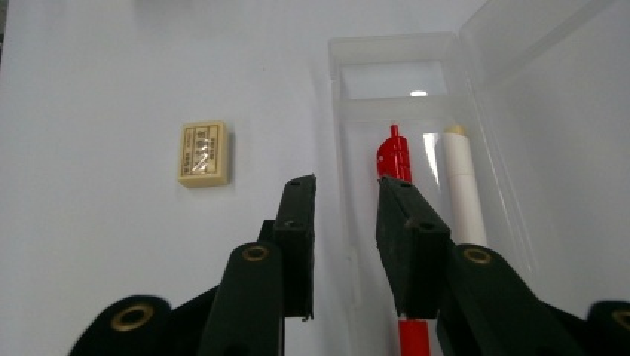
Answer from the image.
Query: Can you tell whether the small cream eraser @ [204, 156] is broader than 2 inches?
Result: no
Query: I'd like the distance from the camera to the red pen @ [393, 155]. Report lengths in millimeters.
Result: 160 millimeters
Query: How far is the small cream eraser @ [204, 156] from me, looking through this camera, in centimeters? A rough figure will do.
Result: 16 centimeters
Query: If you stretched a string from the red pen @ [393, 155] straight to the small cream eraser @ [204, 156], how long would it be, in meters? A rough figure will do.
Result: 0.09 meters
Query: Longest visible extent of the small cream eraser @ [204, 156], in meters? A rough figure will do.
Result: 0.03 meters
